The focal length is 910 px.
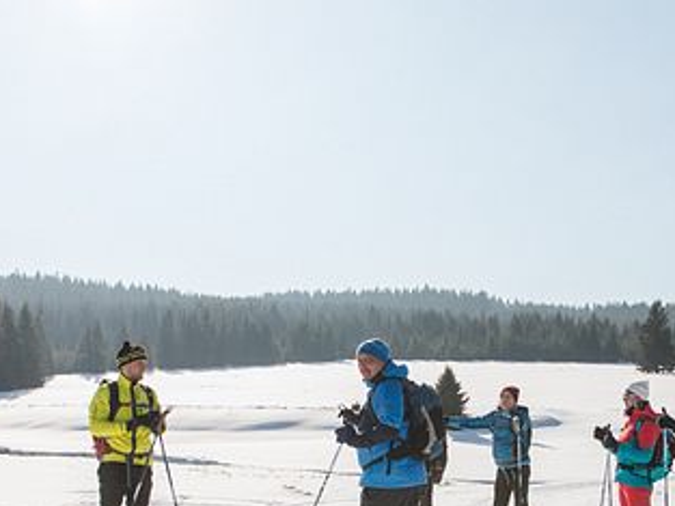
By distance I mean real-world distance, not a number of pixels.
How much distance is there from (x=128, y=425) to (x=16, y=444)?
126 ft

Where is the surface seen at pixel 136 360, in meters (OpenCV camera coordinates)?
(-1.82, 1.03, 8.95)

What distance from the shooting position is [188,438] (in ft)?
155

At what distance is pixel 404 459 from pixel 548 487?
58.2 feet

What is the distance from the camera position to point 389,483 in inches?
271

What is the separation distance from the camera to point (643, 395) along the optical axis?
8725mm

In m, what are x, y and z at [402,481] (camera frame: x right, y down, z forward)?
(0.49, 1.75, 6.86)

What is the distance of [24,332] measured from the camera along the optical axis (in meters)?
78.7

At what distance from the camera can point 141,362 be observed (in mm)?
9017

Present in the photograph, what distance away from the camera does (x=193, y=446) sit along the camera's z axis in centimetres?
4241

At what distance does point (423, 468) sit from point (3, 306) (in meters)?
76.0

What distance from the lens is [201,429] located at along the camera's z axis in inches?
2013

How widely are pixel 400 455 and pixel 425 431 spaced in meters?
0.27

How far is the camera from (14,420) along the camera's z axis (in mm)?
55249

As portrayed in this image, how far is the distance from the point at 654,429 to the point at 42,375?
76.7 metres

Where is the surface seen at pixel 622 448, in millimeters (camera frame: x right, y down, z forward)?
(2846, 1974, 8677)

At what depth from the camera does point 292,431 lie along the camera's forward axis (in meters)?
49.0
